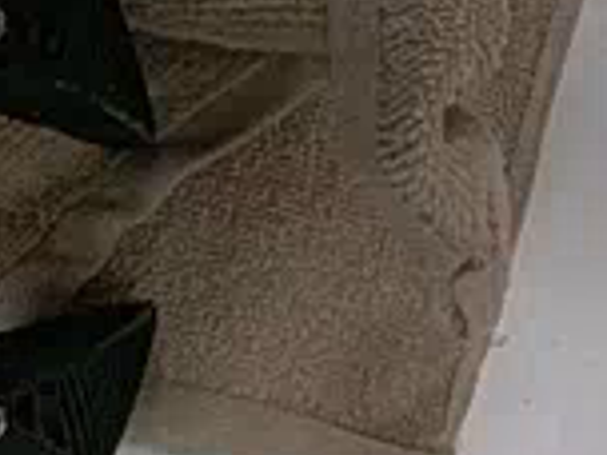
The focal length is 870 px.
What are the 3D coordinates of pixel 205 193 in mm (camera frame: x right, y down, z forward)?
(-22, -8, 207)

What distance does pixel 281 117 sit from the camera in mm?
203

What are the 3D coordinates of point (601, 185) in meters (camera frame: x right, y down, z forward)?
(0.084, -0.012, 0.235)

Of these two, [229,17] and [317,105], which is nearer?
[229,17]

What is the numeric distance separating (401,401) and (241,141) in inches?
3.11

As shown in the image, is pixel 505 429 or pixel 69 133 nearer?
pixel 69 133

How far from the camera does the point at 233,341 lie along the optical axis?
214 mm

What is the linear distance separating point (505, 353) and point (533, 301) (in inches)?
0.64

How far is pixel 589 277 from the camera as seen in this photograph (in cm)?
23.8

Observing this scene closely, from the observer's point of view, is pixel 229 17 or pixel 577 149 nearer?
pixel 229 17

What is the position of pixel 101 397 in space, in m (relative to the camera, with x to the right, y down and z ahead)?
(-0.036, 0.031, 0.167)

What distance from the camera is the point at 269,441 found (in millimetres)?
218

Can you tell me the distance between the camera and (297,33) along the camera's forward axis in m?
0.175

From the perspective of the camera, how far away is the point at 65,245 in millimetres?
198

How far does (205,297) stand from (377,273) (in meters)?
0.041

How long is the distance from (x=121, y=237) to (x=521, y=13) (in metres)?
0.113

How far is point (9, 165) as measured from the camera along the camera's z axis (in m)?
0.195

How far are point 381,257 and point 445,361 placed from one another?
0.034 m

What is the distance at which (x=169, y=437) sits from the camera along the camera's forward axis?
0.213 meters

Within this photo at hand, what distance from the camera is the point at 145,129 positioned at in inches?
7.31

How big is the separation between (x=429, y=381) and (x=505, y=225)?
0.149 feet
